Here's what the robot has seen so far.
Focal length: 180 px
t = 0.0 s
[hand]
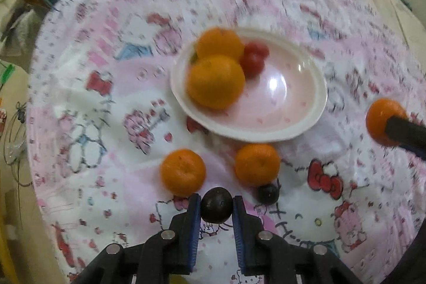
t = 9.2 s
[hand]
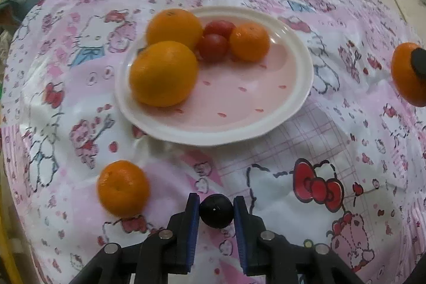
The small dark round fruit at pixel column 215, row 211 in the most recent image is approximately 2.4 cm in width.
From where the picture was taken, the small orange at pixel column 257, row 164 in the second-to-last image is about 16.2 cm away.
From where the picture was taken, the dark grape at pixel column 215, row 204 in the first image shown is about 11.2 cm away.
